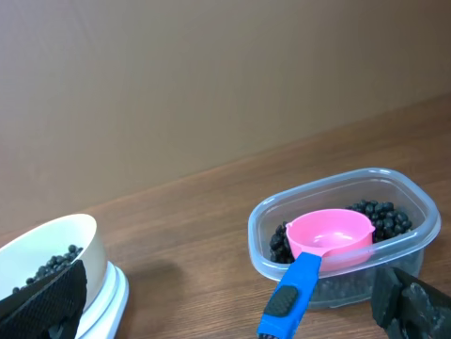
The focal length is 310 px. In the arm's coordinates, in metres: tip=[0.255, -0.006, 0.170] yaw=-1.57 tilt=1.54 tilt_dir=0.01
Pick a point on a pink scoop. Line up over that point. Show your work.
Pink scoop: at (328, 232)
Going straight down, the gripper lands: below the image
Offset right in the image ≈ 0.050 m
Offset up in the image ≈ 0.171 m
Image right, in the arm's axes = (cos(yaw), sin(yaw)) = (cos(-1.57), sin(-1.57)) = (0.001, -1.000)
Image up, in the arm's axes = (-sin(yaw), cos(yaw)) = (1.000, 0.001)
Move = offset right · image right + offset up · image up = 0.050 · (0.001, -1.000) + 0.171 · (1.000, 0.001) = (0.171, -0.050) m
Target = tip + move = (0.255, -0.006) + (0.171, -0.050) = (0.426, -0.056) m
Distance to move = √(0.171² + (-0.050)²) = 0.178 m
Lined up before moving (within 0.02 m)? 0.178 ≥ 0.02, so no
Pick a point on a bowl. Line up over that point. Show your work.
Bowl: at (3, 272)
Going straight down, the gripper lands: below the image
Offset right in the image ≈ -0.342 m
Offset up in the image ≈ 0.209 m
Image right, in the arm's axes = (cos(yaw), sin(yaw)) = (cos(-1.57), sin(-1.57)) = (0.001, -1.000)
Image up, in the arm's axes = (-sin(yaw), cos(yaw)) = (1.000, 0.001)
Move = offset right · image right + offset up · image up = -0.342 · (0.001, -1.000) + 0.209 · (1.000, 0.001) = (0.209, 0.342) m
Target = tip + move = (0.255, -0.006) + (0.209, 0.342) = (0.464, 0.336) m
Distance to move = √(0.209² + 0.342²) = 0.401 m
Lined up before moving (within 0.02 m)? 0.401 ≥ 0.02, so no
